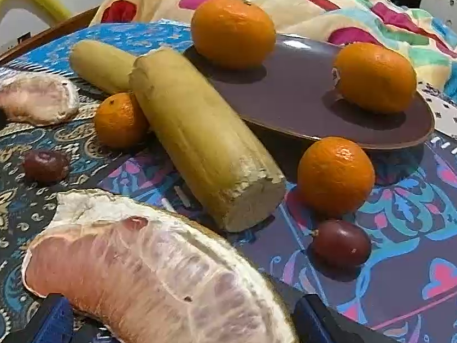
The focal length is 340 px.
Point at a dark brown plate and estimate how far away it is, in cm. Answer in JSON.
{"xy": [290, 97], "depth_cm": 22.3}
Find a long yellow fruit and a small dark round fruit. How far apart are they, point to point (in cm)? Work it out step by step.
Long yellow fruit: at (223, 163), depth: about 13.1 cm
Small dark round fruit: at (342, 244), depth: about 12.6 cm
Offset in the image plane: about 5.8 cm
Depth offset = 13.1 - 12.6 = 0.5 cm
Total distance = sqrt(offset in the image plane^2 + depth offset^2) = sqrt(5.8^2 + 0.5^2) = 5.8 cm
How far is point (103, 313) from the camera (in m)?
0.110
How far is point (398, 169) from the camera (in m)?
0.178
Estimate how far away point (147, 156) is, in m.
0.184
